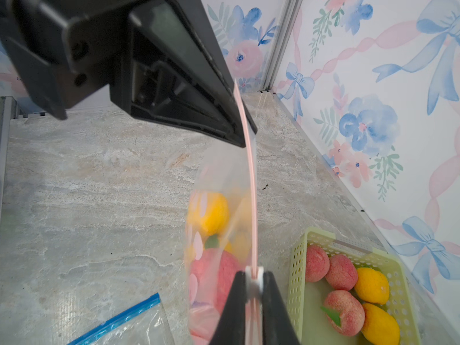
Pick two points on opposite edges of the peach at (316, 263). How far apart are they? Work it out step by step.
Actual span ≈ 4.8 cm
Edges: (305, 263), (329, 264)
Span in the image = sqrt((329 - 305)^2 + (264 - 263)^2) = 24 px
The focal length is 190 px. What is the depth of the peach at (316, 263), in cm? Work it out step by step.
Distance from the camera = focal length * actual span / span in the image = 190 * 4.8 / 24 = 38.0 cm
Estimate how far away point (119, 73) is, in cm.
10.1
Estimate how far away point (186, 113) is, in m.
0.130
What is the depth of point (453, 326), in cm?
44.4
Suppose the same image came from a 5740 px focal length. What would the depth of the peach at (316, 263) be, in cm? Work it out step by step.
Distance from the camera = focal length * actual span / span in the image = 5740 * 4.8 / 24 = 1148.0 cm
